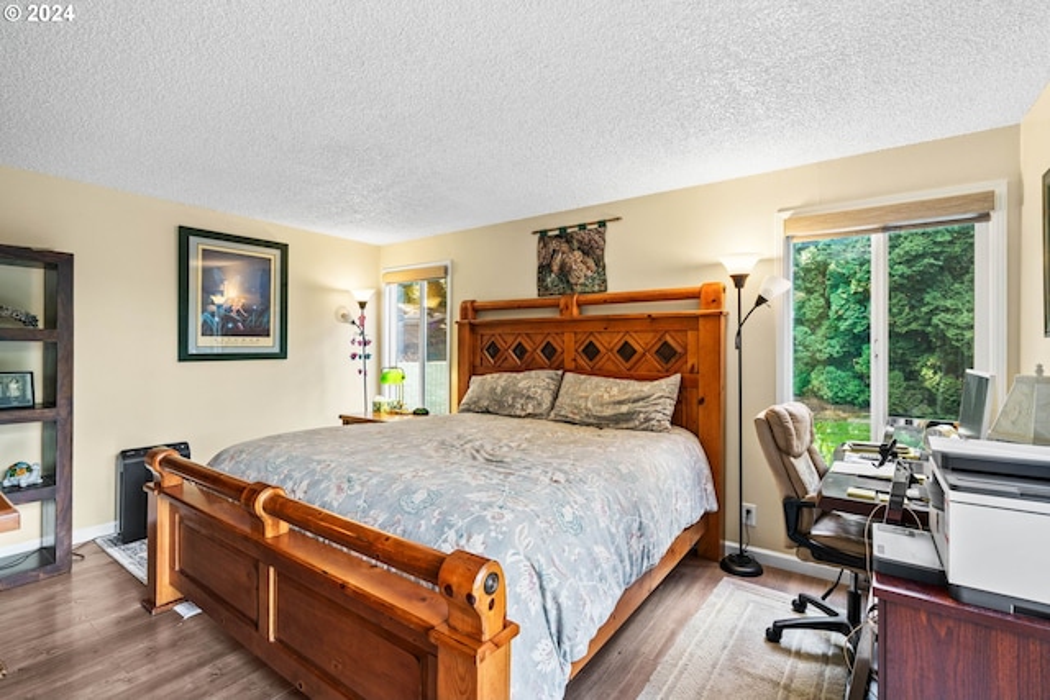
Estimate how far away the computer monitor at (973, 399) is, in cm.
175.3
